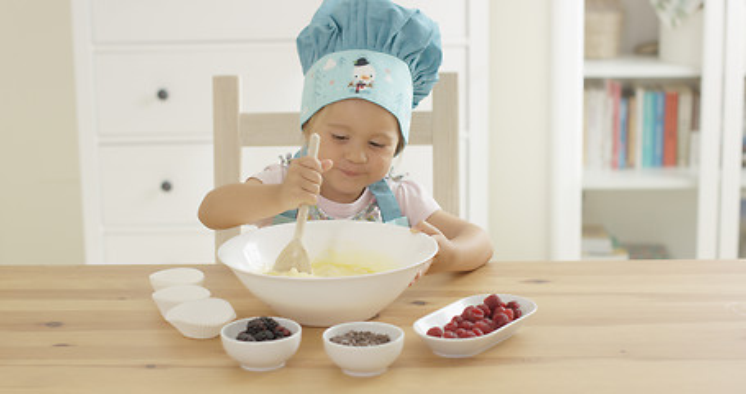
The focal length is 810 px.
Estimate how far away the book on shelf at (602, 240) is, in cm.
256.2
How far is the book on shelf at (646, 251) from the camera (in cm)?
262.3
